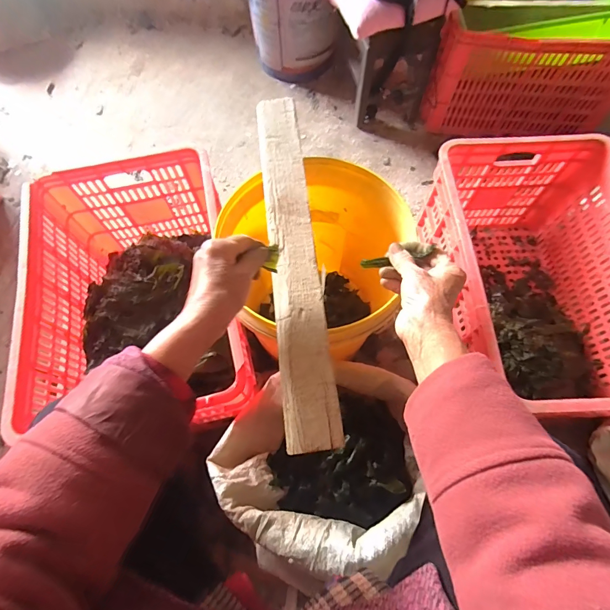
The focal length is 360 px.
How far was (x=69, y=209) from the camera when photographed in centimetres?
78.2

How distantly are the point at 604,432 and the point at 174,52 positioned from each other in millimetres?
1713

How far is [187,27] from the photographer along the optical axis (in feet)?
4.587

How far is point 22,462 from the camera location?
0.250m

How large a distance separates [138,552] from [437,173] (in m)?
0.919

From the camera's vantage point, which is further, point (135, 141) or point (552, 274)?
point (135, 141)

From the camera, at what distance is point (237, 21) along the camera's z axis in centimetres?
137.6

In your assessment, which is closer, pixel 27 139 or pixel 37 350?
pixel 37 350

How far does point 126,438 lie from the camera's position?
27.4cm

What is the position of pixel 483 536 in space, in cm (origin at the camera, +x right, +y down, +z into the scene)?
(12.7, 16.5, 25.6)

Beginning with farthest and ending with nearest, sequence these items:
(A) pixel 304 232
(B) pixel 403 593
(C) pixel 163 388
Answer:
(A) pixel 304 232, (B) pixel 403 593, (C) pixel 163 388

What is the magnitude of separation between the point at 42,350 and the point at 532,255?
3.731 ft

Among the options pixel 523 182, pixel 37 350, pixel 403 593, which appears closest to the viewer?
pixel 403 593

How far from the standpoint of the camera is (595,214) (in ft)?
2.557

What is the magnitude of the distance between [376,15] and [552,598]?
1.088m

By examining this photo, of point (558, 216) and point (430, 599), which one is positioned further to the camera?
point (558, 216)

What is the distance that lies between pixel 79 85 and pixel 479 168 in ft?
4.372

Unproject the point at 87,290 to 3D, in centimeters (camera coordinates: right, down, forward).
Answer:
(-48.0, -3.1, 78.8)

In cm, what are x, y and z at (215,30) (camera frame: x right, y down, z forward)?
(-35.2, -107.5, 140.4)

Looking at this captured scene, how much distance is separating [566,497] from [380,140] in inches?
44.75

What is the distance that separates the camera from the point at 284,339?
0.429 metres

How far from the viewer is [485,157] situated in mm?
772

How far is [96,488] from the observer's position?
0.831 feet
